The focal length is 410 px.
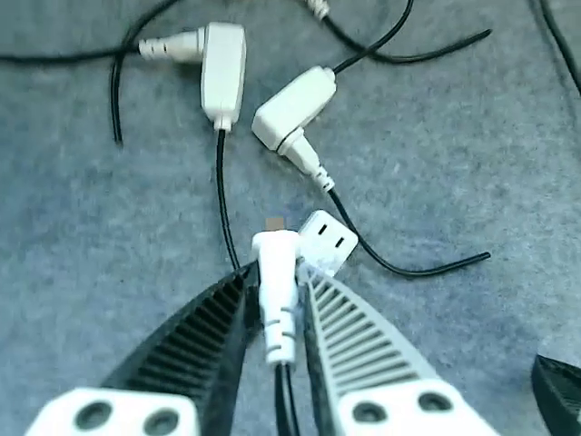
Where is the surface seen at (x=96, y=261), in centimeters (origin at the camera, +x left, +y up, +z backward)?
(10.5, -2.3, -22.4)

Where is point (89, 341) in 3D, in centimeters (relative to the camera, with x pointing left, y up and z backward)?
(10.7, -6.5, -21.9)

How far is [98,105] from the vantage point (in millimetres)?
235

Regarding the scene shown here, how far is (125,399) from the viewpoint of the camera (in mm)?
74

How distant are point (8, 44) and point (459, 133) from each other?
10.87 inches

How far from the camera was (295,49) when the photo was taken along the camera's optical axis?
25.9 cm

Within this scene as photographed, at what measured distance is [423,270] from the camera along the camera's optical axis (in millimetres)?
251

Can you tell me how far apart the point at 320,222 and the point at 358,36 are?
0.130 meters

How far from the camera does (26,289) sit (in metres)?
0.218

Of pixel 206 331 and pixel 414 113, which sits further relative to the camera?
pixel 414 113

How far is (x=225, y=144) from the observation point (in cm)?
24.3

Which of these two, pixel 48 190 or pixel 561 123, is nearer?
pixel 48 190

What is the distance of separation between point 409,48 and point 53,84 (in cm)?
21.9

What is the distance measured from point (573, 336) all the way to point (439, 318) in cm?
9.2

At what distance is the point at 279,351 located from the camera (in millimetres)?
113

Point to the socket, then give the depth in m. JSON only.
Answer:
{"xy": [329, 241], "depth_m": 0.223}

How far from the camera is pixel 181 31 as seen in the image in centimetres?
24.9

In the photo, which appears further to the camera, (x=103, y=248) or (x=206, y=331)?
(x=103, y=248)
